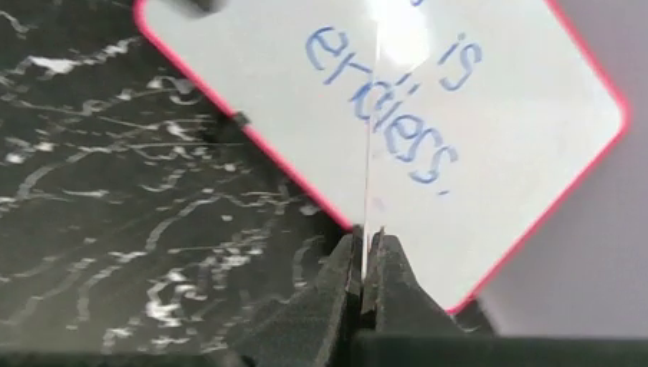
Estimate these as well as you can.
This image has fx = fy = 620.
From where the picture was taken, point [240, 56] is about 20.9in away.
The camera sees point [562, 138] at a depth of 24.1in.
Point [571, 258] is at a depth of 27.6in.
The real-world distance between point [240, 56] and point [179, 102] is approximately 2.5in.
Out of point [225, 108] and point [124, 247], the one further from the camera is point [225, 108].
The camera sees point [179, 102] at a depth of 21.2in.
